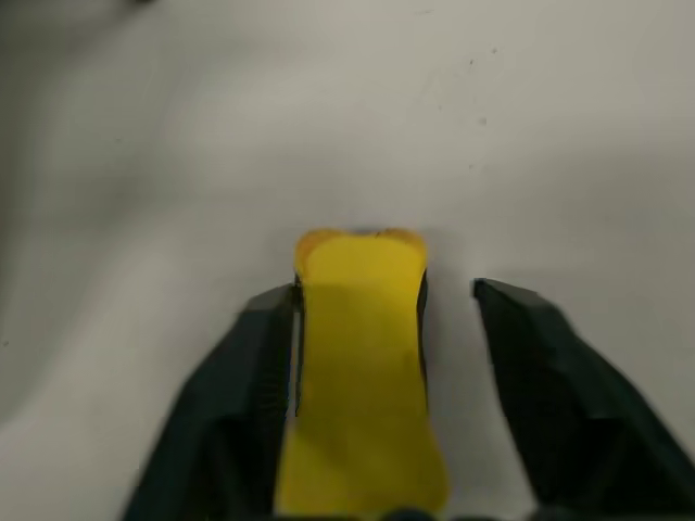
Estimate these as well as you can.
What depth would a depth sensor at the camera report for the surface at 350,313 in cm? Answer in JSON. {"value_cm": 10.1}
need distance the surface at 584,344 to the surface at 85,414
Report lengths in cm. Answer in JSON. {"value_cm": 12.1}
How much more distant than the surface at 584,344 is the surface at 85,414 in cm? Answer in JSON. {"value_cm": 4.0}
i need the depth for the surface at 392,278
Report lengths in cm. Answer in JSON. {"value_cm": 10.4}
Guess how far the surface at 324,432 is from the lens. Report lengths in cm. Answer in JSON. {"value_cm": 9.1}
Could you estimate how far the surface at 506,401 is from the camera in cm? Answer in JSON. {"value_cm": 8.8}
